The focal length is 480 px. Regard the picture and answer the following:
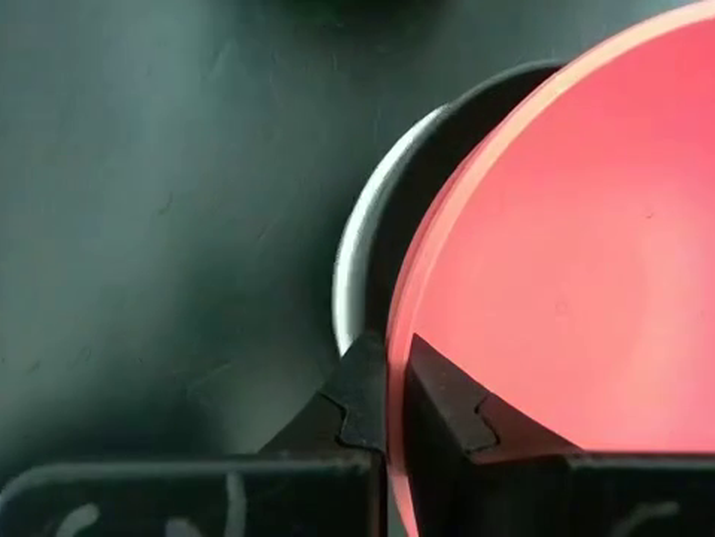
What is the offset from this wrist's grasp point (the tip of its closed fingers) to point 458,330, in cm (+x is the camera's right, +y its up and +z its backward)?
(1.7, 0.5, -0.8)

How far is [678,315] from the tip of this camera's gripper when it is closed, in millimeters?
86

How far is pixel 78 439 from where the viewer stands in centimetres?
19.0

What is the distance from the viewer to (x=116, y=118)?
19.7cm

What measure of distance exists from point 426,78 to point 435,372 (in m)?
0.19

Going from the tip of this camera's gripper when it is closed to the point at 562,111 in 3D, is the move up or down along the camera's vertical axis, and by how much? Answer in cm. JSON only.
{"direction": "up", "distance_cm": 5.4}

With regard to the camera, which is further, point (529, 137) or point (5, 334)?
point (5, 334)

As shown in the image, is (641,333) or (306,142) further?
(306,142)

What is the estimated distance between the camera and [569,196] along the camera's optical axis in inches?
4.59

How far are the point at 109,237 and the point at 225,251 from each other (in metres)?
0.05

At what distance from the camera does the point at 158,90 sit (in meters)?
0.20

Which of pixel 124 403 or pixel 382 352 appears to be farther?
pixel 124 403

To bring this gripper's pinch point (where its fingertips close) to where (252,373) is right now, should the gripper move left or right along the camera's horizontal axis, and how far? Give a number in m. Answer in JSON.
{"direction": "left", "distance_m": 0.054}

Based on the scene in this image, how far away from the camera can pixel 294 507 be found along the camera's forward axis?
3.6 cm

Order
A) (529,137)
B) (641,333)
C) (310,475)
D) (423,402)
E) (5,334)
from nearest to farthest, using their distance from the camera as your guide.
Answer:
(310,475) < (423,402) < (529,137) < (641,333) < (5,334)

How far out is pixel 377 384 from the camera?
0.256 ft

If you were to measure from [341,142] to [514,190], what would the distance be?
12.8cm

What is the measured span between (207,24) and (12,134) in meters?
0.09

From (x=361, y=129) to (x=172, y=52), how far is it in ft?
0.29

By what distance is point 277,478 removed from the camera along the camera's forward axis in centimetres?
3.5

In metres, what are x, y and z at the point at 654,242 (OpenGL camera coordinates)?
(0.079, 0.007, -0.130)

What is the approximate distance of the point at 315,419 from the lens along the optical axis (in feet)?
0.22

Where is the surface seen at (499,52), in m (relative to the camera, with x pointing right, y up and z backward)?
(0.073, 0.111, -0.251)

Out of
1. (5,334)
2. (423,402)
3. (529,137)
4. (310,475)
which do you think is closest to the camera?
(310,475)

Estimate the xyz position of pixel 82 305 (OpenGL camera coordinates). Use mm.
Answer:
(-112, -15, -192)

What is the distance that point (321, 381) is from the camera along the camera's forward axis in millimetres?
220

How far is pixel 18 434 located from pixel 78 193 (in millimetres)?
99
